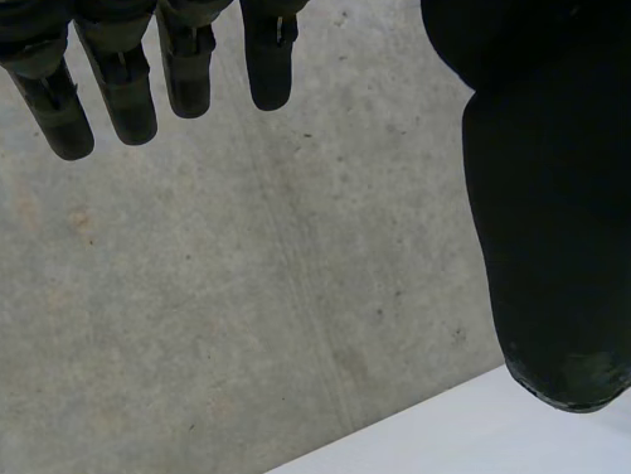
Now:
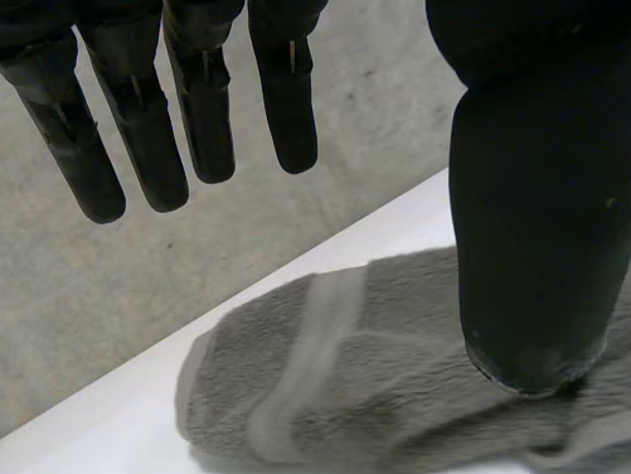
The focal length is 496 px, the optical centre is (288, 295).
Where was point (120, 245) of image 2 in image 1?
[146, 420]
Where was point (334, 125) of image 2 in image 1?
[360, 335]
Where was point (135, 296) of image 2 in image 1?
[150, 470]
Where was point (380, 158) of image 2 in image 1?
[399, 368]
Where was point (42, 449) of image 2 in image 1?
out of view
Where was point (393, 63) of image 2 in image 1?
[421, 287]
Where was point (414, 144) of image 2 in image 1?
[432, 359]
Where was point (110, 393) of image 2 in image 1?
out of view
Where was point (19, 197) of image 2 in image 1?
[66, 367]
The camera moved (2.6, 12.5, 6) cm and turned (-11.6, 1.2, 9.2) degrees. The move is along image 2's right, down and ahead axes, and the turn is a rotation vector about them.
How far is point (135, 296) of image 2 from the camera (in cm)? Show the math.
Same point in image 1: (150, 470)
Lens distortion: small
With the camera's turn undone = (150, 470) rotated by (11.6, -1.2, -9.2) degrees = (167, 384)
Disparity in y = 384 - 296 = 88 px
Pixels from centre = 384 - 295 = 89 px
Depth = (focal length * move down - pixels from centre * move ahead) / disparity = (496 * 12.5 - 89 * 6) / 88 = (6200 - 534) / 88 = 5666 / 88 = 64.4 cm
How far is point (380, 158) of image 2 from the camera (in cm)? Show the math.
Same point in image 1: (399, 368)
Lens distortion: small
With the camera's turn undone = (399, 368) rotated by (11.6, -1.2, -9.2) degrees = (390, 250)
Disparity in y = 250 - 158 = 92 px
Pixels from centre = 250 - 295 = -45 px
Depth = (focal length * move down - pixels from centre * move ahead) / disparity = (496 * 12.5 - (-45) * 6) / 92 = (6200 - (-270)) / 92 = 6470 / 92 = 70.3 cm
